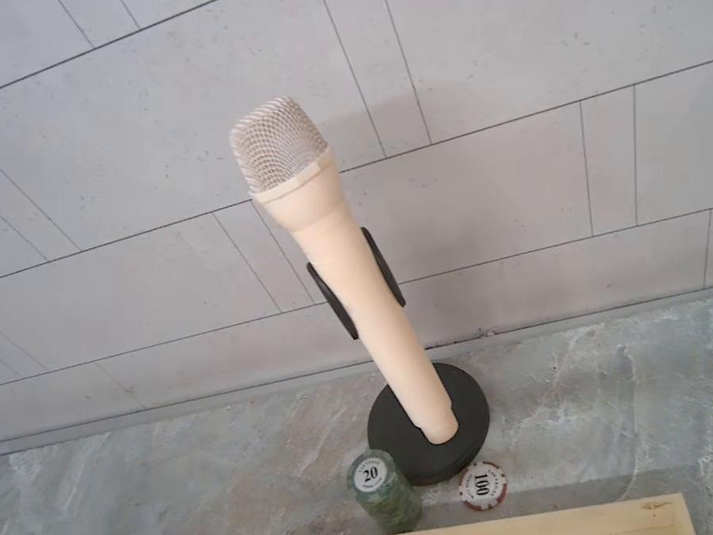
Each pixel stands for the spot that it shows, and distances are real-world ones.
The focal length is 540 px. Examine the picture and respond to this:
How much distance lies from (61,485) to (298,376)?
0.294 meters

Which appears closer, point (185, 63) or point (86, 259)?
point (185, 63)

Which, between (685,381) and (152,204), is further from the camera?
(152,204)

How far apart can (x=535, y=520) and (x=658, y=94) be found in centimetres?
29.6

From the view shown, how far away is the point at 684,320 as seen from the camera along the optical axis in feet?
1.441

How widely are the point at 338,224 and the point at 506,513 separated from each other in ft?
0.850

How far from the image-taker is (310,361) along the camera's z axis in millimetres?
593

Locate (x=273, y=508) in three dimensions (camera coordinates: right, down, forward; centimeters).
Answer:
(-7.5, 21.1, 49.4)

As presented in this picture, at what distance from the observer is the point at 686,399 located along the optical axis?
394 mm

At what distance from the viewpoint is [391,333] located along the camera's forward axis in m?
0.333

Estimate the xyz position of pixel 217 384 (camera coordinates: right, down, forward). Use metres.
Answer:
(-0.155, 0.130, 0.636)

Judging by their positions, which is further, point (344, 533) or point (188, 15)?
point (344, 533)

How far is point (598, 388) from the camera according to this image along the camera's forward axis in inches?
17.03

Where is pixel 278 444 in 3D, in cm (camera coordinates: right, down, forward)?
(-7.6, 16.9, 54.4)

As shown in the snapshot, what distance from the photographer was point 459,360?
0.515 m

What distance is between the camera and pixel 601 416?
0.416 meters

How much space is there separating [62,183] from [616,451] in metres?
0.485

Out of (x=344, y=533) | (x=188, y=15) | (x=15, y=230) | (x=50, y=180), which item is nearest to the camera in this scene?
(x=188, y=15)

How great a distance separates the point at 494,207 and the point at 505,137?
59 mm

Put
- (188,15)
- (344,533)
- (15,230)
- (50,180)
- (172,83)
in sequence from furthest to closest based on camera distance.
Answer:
(15,230) → (50,180) → (344,533) → (172,83) → (188,15)

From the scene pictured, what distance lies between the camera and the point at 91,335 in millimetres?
604

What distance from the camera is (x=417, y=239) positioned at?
0.476 meters

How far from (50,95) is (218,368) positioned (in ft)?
0.956
